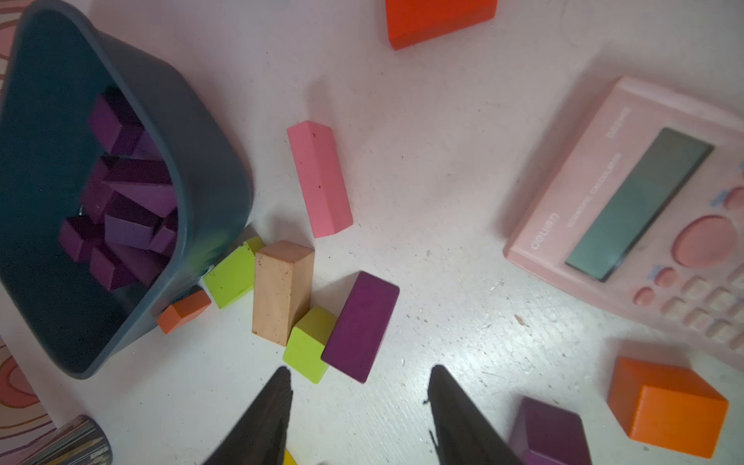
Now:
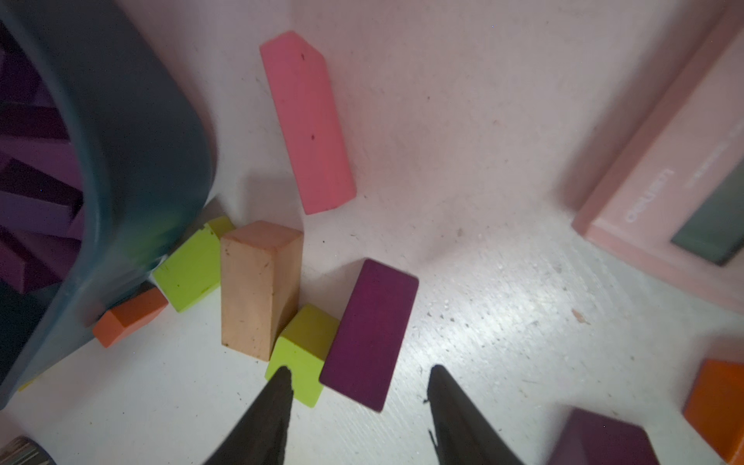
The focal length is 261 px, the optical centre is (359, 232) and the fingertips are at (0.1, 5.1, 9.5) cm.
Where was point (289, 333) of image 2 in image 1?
[301, 324]
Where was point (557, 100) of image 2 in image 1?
[490, 161]
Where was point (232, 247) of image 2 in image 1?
[263, 259]
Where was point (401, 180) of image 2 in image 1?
[385, 213]
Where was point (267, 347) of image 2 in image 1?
[285, 334]
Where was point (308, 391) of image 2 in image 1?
[313, 369]
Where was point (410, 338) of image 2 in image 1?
[394, 334]
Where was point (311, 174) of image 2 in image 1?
[318, 210]
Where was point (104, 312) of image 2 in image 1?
[168, 306]
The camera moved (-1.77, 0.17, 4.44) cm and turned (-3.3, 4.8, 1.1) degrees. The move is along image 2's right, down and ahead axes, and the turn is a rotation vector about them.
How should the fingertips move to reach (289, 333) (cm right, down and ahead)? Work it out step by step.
Same point in image 1: (301, 324)
Lens distortion: small
With the camera's turn undone = (301, 324) rotated by (3.3, -4.8, -1.1) degrees = (281, 311)
Disparity in y = 311 − 333 = -22 px
Pixels from centre = 311 − 232 = 79 px
Depth = (focal length × move down − pixels from centre × move ahead) ÷ disparity = (261 × 0.17 − 79 × 4.44) ÷ (-22) = (44.37 − 350.76) ÷ (-22) = -306.39 ÷ (-22) = 13.9 cm
Right of the camera ≈ -3.7 cm
Down from the camera ≈ 5.0 cm
Offset = (right, down, depth) − fingertips = (-3.7, 5.0, 13.9) − (0.1, 5.1, 9.5) = (-3.8, -0.1, 4.4) cm
Between the fingers? no
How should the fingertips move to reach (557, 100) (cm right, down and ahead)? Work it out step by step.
Same point in image 1: (490, 161)
Lens distortion: small
With the camera's turn undone = (490, 161) rotated by (3.3, -4.8, -1.1) degrees = (464, 145)
Disparity in x = 464 − 557 = -93 px
Pixels from centre = 464 − 359 = 105 px
Depth = (focal length × move right − pixels from centre × move ahead) ÷ disparity = (261 × (-1.77) − 105 × 4.44) ÷ (-93) = (-461.97 − 466.2) ÷ (-93) = -928.17 ÷ (-93) = 10.0 cm
Right of the camera ≈ 7.6 cm
Down from the camera ≈ -4.7 cm
Offset = (right, down, depth) − fingertips = (7.6, -4.7, 10.0) − (0.1, 5.1, 9.5) = (7.5, -9.8, 0.5) cm
Between the fingers? no
